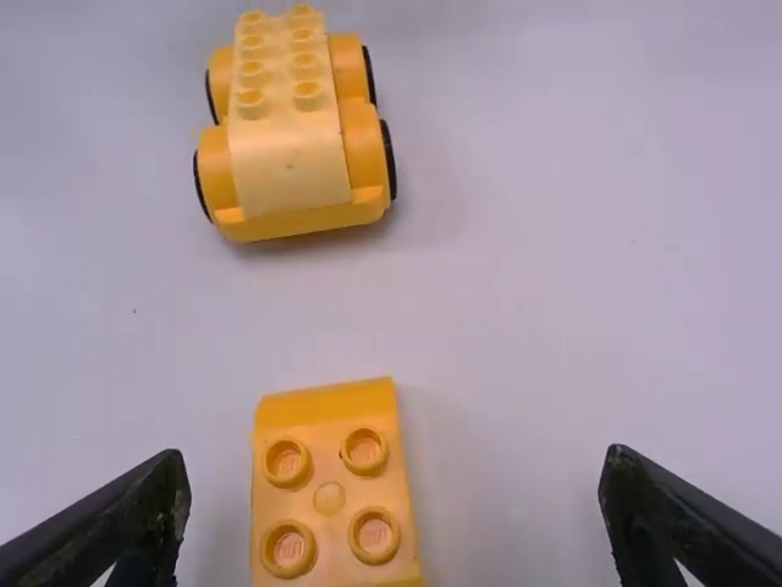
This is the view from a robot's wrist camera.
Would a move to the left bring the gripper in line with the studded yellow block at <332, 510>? yes
